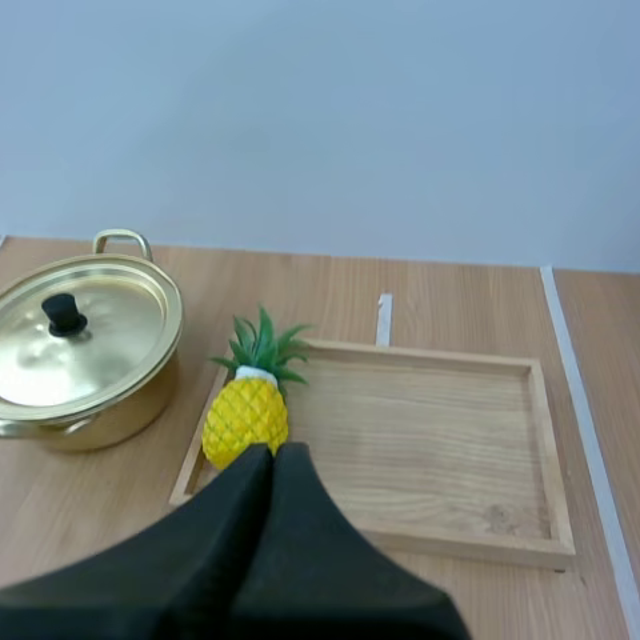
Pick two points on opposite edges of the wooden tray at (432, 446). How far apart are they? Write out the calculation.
Physical size ≈ 13.1 cm
Opposite edges: (424, 551), (441, 352)
Apparent size = √((441 − 424)² + (551 − 352)²) = 200 px
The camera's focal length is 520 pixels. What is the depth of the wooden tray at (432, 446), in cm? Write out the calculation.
Distance from the camera = focal length × physical size ÷ apparent size = 520 × 13.1 ÷ 200 = 34.1 cm
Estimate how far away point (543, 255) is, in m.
0.531
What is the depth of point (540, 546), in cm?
30.7
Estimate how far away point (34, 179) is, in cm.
56.7
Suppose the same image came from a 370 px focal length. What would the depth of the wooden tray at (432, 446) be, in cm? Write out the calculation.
Distance from the camera = focal length × physical size ÷ apparent size = 370 × 13.1 ÷ 200 = 24.2 cm
